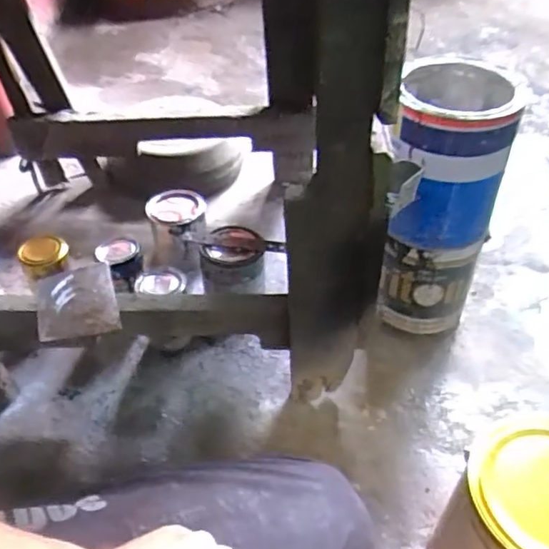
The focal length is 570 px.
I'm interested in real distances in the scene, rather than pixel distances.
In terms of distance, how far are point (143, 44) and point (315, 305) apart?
4.330 feet

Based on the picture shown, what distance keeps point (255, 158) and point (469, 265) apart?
1.720 feet

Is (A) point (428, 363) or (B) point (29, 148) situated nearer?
(A) point (428, 363)

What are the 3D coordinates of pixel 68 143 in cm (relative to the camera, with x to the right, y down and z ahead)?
(-39.5, -25.1, 110.5)

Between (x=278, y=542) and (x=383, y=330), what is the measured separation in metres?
0.515

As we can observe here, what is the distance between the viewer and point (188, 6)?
190.3 centimetres

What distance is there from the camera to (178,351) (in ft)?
2.945

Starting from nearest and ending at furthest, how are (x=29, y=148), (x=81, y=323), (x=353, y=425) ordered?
(x=81, y=323), (x=353, y=425), (x=29, y=148)

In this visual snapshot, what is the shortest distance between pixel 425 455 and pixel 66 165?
892mm

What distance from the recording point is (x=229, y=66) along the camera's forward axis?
1603mm

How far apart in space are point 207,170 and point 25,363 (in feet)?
1.723

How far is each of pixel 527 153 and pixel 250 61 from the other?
2.662 ft

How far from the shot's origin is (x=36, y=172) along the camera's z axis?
1.169 meters

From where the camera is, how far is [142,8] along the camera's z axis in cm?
195.5

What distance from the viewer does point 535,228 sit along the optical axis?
1131 millimetres

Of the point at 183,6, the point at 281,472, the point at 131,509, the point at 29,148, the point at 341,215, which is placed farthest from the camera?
the point at 183,6

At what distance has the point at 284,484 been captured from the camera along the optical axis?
495mm

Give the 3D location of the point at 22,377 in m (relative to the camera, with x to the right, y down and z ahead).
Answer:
(-0.384, 0.157, 0.878)

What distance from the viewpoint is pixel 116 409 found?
0.842 meters

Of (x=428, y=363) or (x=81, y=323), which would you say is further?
(x=428, y=363)

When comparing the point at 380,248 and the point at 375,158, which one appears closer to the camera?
the point at 375,158

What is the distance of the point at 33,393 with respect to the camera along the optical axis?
34.00 inches

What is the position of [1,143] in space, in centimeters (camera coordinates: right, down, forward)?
(-63.8, -30.7, 134.4)
